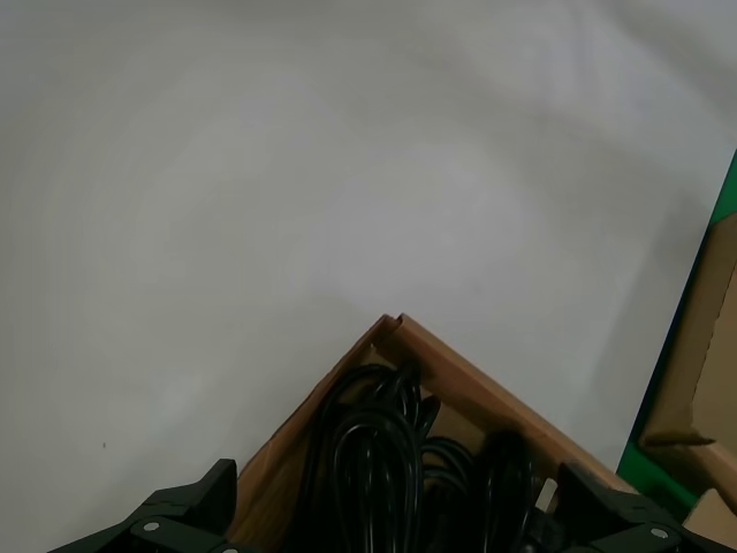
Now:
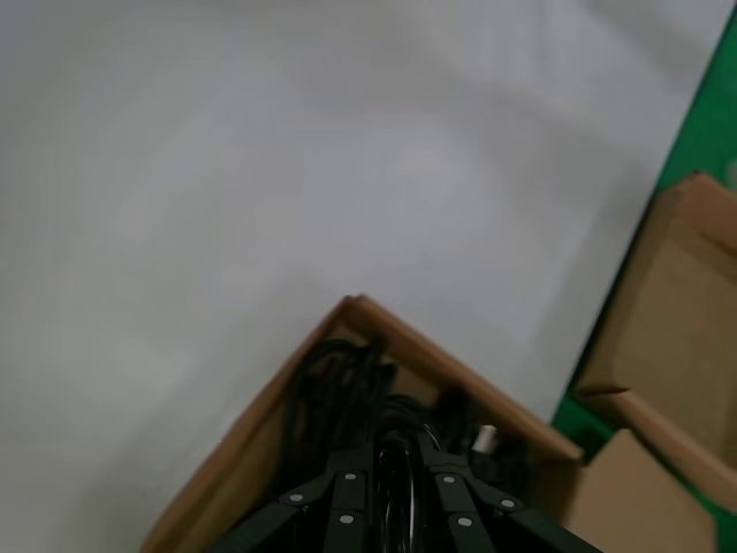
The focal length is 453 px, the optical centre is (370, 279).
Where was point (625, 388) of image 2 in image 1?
[710, 440]
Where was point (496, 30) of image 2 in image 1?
[537, 50]
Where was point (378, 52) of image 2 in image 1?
[415, 65]
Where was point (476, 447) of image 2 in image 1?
[538, 506]
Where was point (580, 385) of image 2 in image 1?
[649, 432]
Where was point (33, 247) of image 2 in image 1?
[32, 249]
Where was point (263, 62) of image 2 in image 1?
[295, 69]
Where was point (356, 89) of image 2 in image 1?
[392, 100]
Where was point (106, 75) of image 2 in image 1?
[129, 74]
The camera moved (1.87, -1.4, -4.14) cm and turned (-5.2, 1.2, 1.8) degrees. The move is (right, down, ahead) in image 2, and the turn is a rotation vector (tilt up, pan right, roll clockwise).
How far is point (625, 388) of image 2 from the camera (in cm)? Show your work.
In image 1: (710, 440)
Lens distortion: small
Corrected for the turn = (710, 440) rotated by (5.2, -1.2, -1.8) degrees = (691, 383)
Shift in x = 691 - 625 = 66 px
Pixels from centre = 691 - 370 = 321 px
Depth = (focal length * move right - pixels from centre * move ahead) / shift = (453 * 1.87 - 321 * (-4.14)) / 66 = (847.11 - (-1328.94)) / 66 = 2176.05 / 66 = 33.0 cm
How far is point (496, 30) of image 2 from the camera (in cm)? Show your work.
In image 1: (537, 50)
Lens distortion: small
Corrected for the turn = (537, 50) rotated by (5.2, -1.2, -1.8) degrees = (527, -8)
Shift in y = -8 - 30 = -38 px
Pixels from centre = -8 - 279 = -287 px
Depth = (focal length * move down - pixels from centre * move ahead) / shift = (453 * (-1.4) - (-287) * (-4.14)) / (-38) = (-634.2 - 1188.18) / (-38) = -1822.38 / (-38) = 48.0 cm
